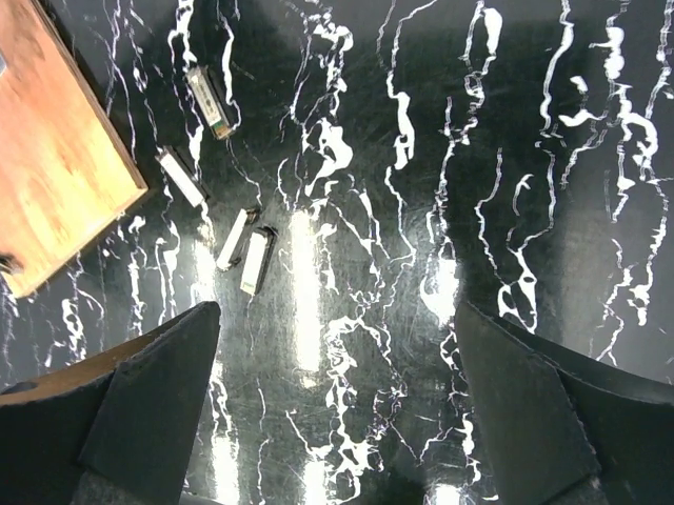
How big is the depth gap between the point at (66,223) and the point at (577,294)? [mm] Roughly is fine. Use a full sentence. Measured from the camera, the point at (66,223) sits behind the point at (577,294) by 127 mm.
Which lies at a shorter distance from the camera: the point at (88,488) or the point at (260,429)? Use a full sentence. Of the point at (88,488) and the point at (260,429), the camera is closer to the point at (88,488).
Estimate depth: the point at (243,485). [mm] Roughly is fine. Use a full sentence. In camera coordinates, the point at (243,485) has a depth of 405 mm.
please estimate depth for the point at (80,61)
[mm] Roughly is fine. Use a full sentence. The distance between the lens and the point at (80,61) is 374 mm.
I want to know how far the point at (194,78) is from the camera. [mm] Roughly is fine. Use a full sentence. The image puts the point at (194,78) at a depth of 322 mm.
